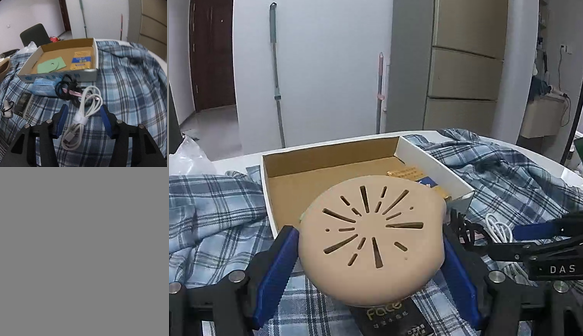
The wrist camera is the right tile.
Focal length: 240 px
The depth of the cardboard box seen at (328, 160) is 374 mm.
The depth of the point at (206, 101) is 3081 mm.
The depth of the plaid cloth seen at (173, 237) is 182 mm.
